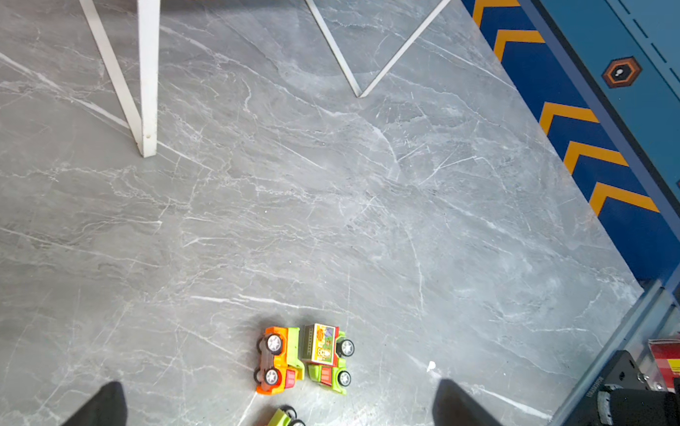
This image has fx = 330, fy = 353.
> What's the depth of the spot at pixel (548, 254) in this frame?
54.5 cm.
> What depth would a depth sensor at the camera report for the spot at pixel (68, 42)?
27.3 cm.
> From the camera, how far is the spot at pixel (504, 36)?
73.8 cm.
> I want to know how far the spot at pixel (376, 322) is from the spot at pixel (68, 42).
39.4 cm.
